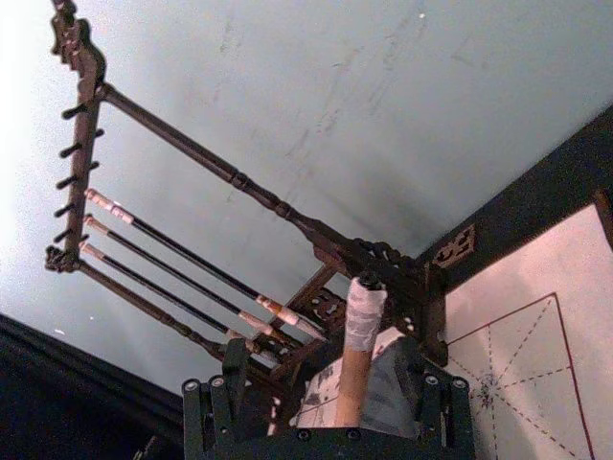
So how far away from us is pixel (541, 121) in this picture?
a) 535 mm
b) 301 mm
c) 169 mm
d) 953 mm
b
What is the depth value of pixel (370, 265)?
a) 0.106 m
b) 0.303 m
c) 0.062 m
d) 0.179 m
b
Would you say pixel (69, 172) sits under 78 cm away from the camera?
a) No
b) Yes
b
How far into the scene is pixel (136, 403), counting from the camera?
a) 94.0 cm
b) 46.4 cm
a
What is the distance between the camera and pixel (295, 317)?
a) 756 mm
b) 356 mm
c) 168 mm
b
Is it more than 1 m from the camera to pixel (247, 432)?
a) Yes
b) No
b
